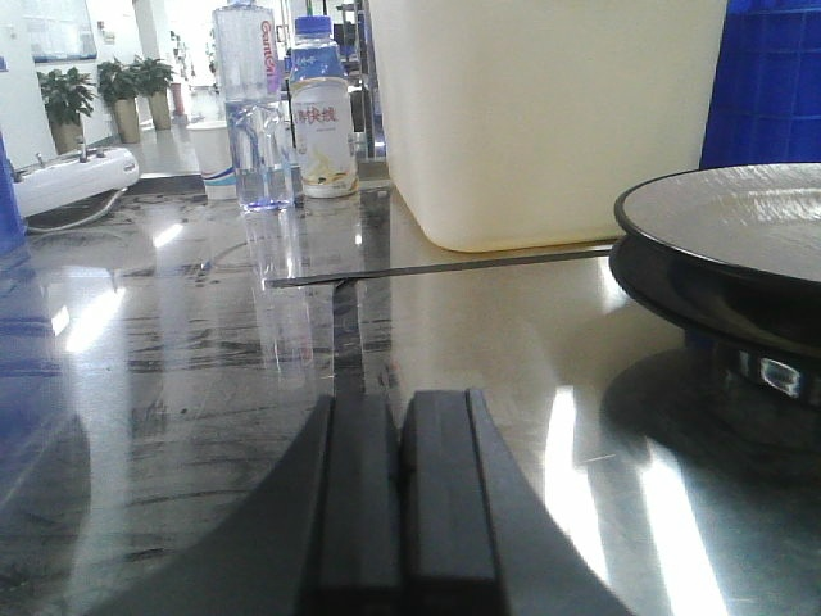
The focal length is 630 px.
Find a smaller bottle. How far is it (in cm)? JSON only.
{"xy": [322, 122], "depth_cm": 67.8}
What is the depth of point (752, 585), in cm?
20.3
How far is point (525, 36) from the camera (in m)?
0.426
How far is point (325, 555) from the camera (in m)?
0.075
